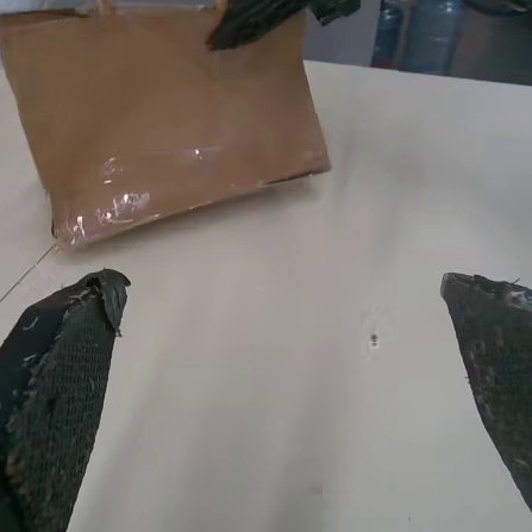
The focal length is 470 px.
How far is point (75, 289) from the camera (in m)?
0.087
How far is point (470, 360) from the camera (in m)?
0.091
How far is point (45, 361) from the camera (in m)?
0.066
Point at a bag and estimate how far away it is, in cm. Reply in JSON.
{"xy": [213, 116], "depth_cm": 33.7}
